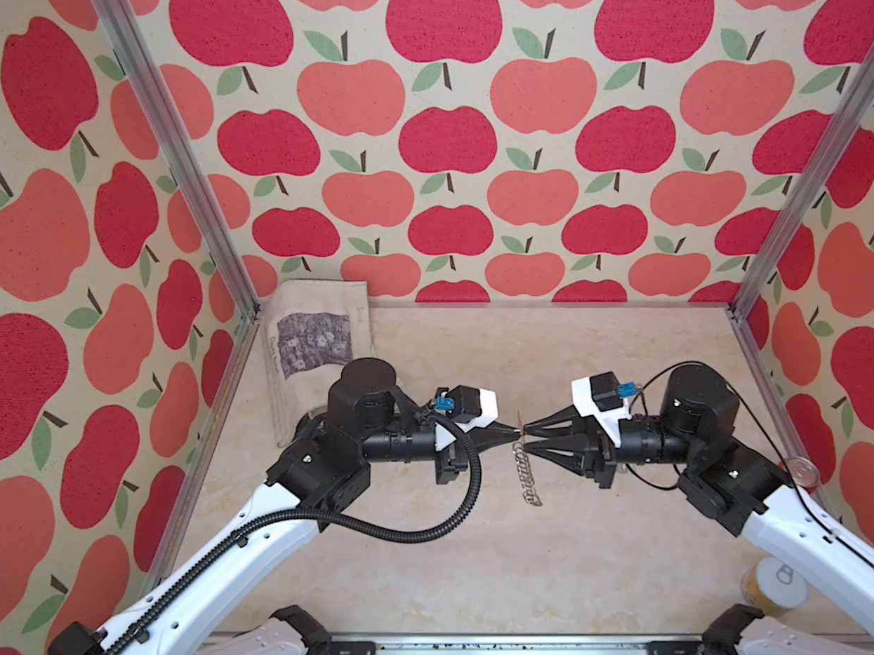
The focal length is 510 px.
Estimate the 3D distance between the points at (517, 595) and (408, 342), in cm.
58.4
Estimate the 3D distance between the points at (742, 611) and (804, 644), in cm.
10.6
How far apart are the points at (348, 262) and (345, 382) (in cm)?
73.9
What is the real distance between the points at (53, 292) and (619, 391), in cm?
73.2
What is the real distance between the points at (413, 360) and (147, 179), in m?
0.60
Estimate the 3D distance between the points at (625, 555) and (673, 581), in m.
0.08
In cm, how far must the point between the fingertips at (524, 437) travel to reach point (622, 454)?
11.4
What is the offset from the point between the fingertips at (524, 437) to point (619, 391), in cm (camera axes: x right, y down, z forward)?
8.8, -6.3, -9.1
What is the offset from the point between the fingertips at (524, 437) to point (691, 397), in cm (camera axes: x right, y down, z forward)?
15.9, -5.7, -10.1
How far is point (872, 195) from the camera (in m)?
0.87
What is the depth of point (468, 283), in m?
1.24
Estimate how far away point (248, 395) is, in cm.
108.4
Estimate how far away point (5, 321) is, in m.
0.61
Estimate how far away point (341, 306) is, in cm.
116.3
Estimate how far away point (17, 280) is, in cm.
63.1
